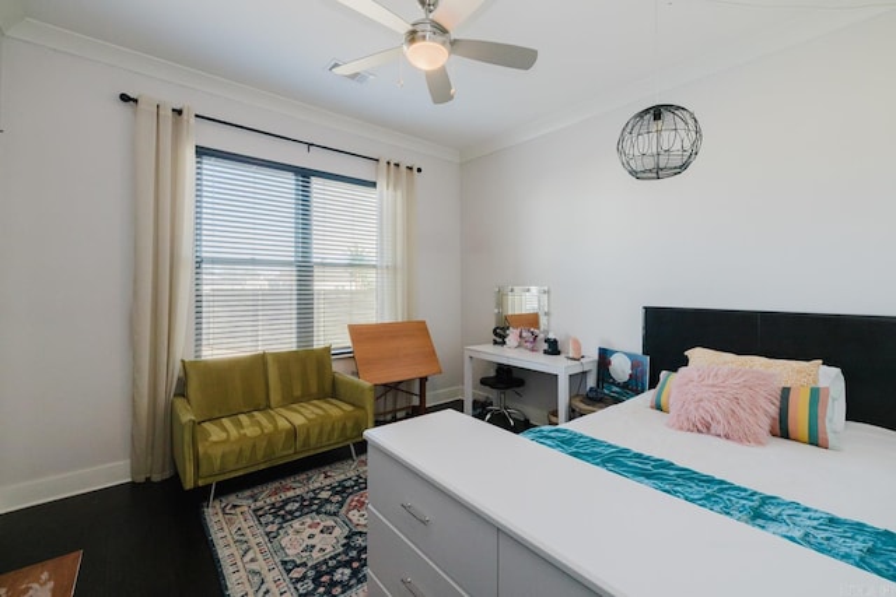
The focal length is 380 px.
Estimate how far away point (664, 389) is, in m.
2.215
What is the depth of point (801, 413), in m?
1.733
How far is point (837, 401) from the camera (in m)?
1.855
